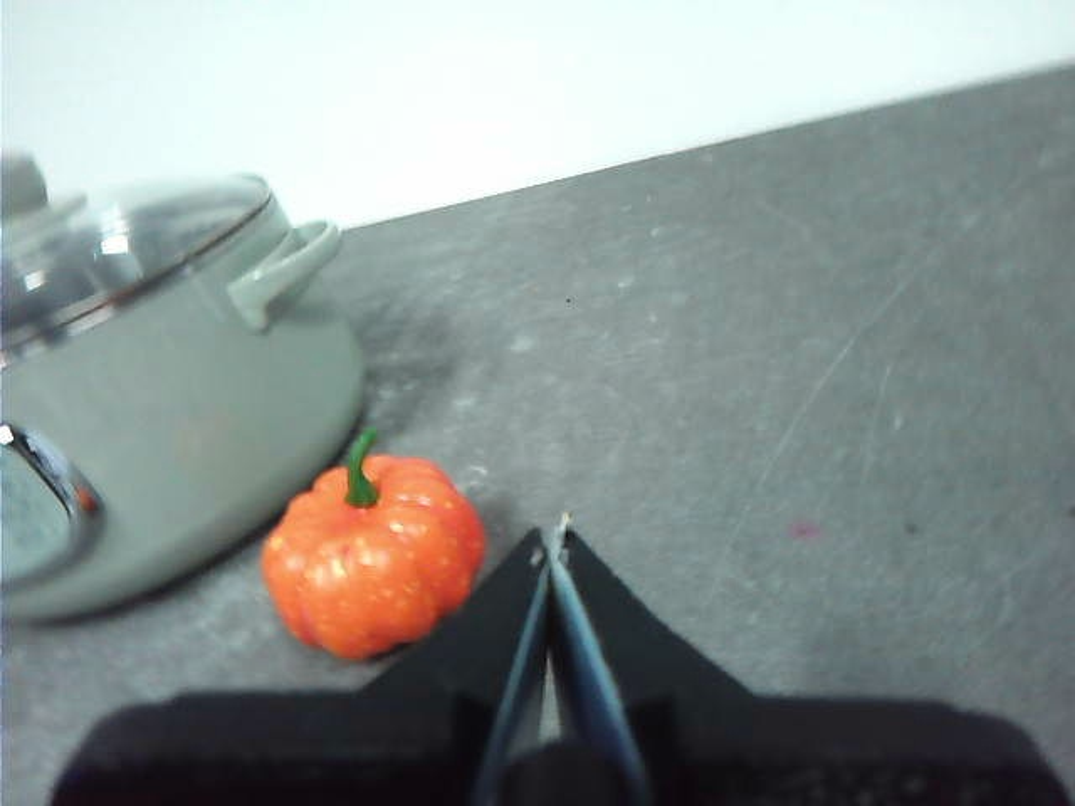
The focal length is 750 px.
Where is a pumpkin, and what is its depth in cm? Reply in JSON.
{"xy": [372, 563], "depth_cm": 27.4}
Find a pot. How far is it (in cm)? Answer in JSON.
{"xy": [160, 420], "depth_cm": 32.4}
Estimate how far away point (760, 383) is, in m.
0.37
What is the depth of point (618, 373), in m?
0.42
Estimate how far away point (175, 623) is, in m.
0.35
